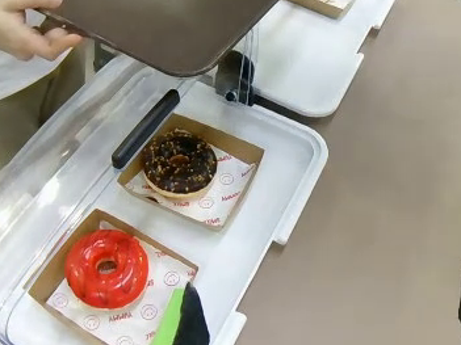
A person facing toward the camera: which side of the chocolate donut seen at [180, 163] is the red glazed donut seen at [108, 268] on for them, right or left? Right.
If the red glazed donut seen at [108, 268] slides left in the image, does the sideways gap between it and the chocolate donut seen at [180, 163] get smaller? No.
